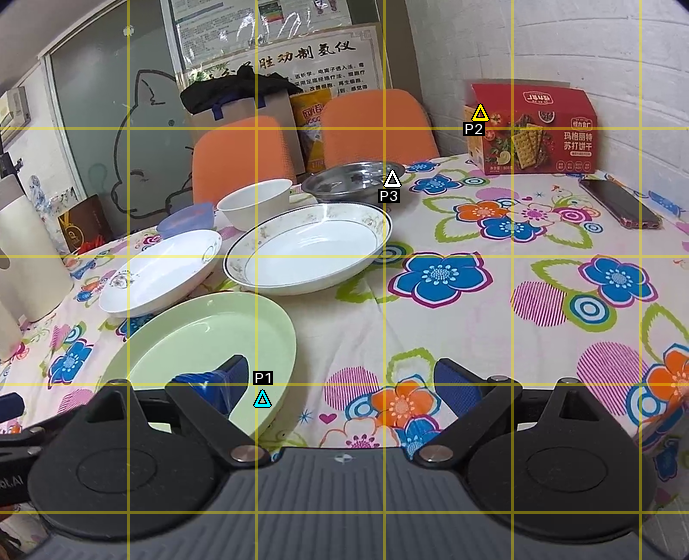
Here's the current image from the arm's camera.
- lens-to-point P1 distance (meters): 0.20
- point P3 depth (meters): 0.39
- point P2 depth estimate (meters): 0.42
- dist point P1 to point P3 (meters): 0.31
